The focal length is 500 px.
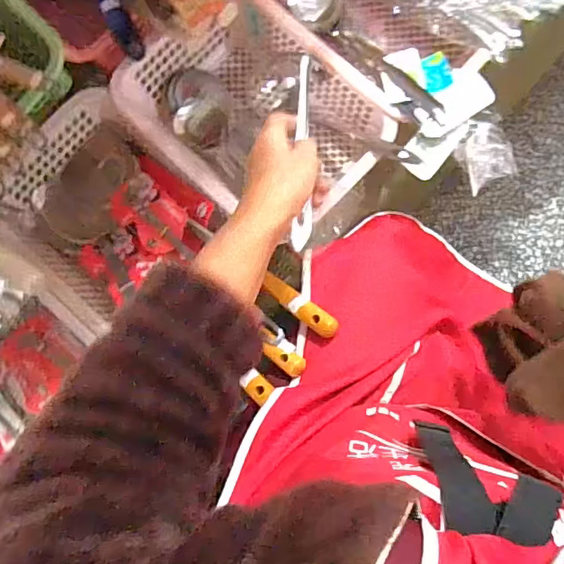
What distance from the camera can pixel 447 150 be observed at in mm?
553

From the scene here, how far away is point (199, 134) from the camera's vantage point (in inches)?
26.08

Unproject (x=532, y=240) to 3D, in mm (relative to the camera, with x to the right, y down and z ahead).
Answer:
(535, -88, 1010)

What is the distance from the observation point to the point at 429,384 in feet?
1.692

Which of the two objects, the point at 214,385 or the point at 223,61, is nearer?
the point at 214,385

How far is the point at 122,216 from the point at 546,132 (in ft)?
2.947

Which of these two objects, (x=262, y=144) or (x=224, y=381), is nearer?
(x=224, y=381)

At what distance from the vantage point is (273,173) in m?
0.426

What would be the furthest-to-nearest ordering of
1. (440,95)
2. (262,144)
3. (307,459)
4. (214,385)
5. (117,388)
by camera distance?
(440,95) → (262,144) → (307,459) → (214,385) → (117,388)

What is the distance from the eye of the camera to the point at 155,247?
599mm

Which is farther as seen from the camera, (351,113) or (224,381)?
(351,113)

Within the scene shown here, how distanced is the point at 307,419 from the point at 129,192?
370 mm

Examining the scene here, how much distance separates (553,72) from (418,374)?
0.877 meters

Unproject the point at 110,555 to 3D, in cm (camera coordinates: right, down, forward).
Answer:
(-7.6, 12.3, 22.6)

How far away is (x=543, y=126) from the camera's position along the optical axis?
103.6 cm

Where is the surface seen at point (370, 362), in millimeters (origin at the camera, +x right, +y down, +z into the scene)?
(92, 83, 497)

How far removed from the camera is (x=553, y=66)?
1035 millimetres

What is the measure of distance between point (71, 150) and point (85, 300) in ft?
0.655

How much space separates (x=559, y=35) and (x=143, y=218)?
0.980 m

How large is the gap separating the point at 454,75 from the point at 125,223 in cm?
43.1

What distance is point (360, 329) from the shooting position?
1.677ft

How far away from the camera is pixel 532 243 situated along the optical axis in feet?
3.311

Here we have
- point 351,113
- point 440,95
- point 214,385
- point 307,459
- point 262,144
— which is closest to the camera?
point 214,385
